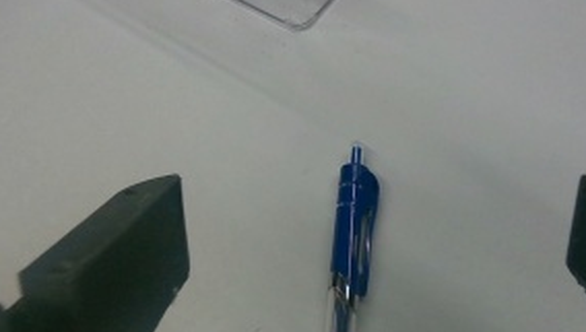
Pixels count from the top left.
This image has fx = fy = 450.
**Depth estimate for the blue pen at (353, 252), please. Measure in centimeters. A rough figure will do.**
approximately 17 centimeters

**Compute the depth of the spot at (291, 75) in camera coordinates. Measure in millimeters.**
approximately 210 millimeters

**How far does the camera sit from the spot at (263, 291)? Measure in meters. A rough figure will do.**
approximately 0.17 meters

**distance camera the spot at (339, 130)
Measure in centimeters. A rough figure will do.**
approximately 19 centimeters

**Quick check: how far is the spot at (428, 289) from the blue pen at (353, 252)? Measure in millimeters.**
approximately 30 millimeters

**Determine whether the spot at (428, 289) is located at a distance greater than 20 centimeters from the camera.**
no

